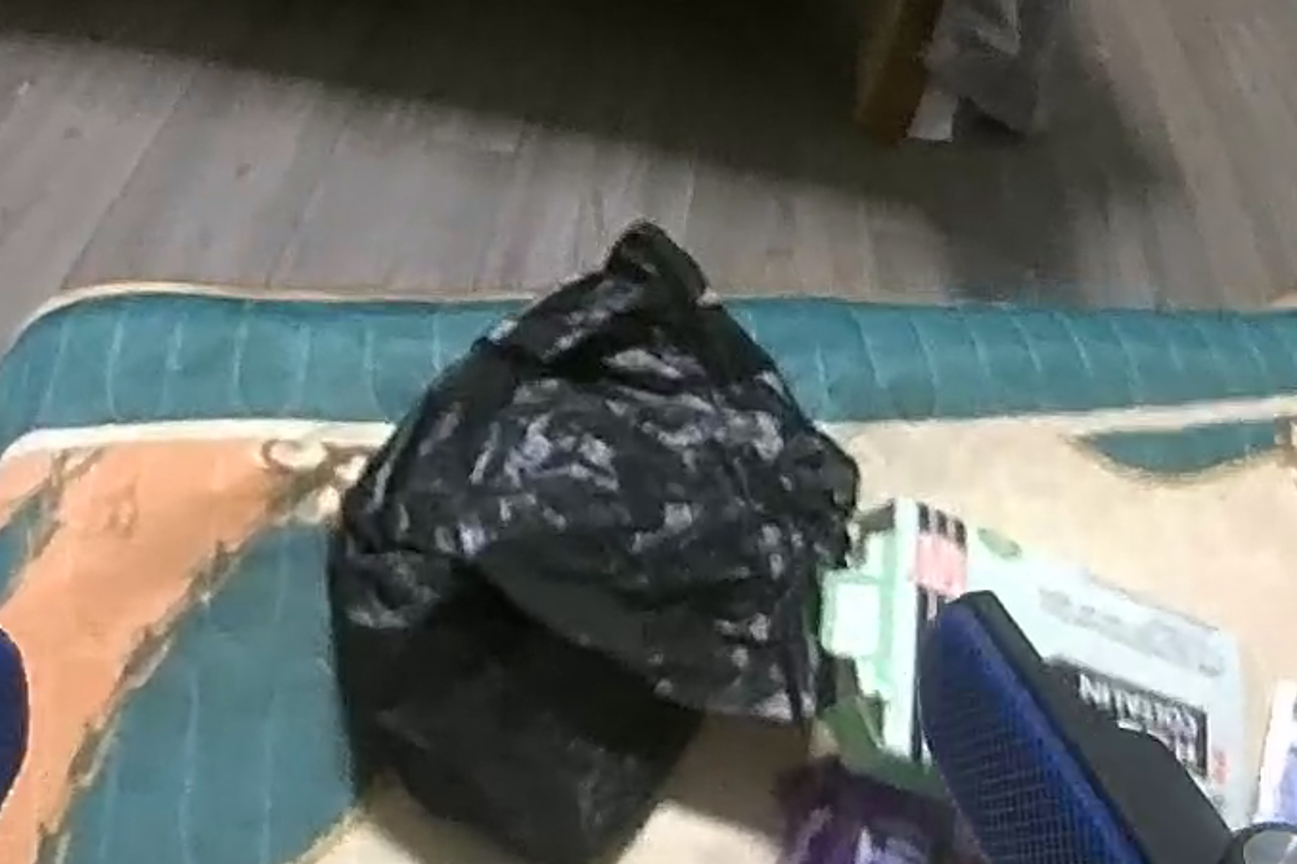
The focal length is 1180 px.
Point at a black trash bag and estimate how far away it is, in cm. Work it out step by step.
Position in the image: (589, 552)
Endpoints: (428, 391), (695, 730)
Apparent span = √((695 - 428)² + (730 - 391)²) = 432 px
Physical span ≈ 10.6 cm
Depth = focal length × physical span / apparent span = 1180 × 10.6 / 432 = 29.0 cm
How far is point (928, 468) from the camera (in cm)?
32.8
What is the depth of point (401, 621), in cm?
25.1
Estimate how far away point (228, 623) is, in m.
0.288
